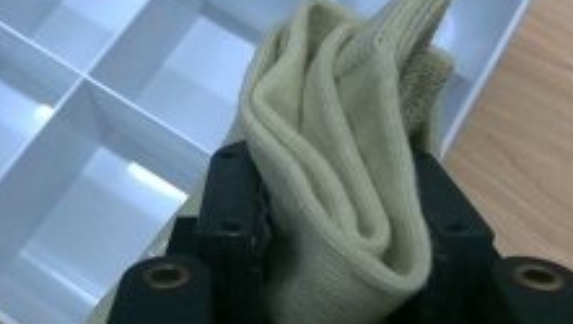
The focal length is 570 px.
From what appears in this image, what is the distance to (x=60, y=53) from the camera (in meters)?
0.266

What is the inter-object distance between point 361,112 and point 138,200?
0.178 metres

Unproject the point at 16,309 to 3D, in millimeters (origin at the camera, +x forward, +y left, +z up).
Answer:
(173, 84, -46)

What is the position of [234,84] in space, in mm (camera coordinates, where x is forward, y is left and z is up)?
(268, 25, 37)

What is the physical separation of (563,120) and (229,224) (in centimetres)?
25.0

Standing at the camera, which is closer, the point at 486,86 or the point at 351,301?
the point at 351,301

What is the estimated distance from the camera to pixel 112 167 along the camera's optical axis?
0.819 ft

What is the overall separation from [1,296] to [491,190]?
0.208 meters

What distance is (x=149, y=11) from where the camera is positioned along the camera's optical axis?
0.224 metres

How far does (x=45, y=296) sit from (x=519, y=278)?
0.199 m

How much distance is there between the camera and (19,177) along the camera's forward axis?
20.1 cm

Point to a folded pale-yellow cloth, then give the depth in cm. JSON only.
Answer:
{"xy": [351, 149], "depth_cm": 8.6}

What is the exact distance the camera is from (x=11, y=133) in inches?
9.89

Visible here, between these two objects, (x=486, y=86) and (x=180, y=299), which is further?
(x=486, y=86)

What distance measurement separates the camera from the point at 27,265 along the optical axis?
23.2cm

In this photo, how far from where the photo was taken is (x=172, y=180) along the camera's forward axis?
25.0 cm

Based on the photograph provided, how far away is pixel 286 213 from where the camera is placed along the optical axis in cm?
8.3

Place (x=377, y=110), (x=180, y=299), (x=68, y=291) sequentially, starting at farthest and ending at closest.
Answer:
1. (x=68, y=291)
2. (x=377, y=110)
3. (x=180, y=299)
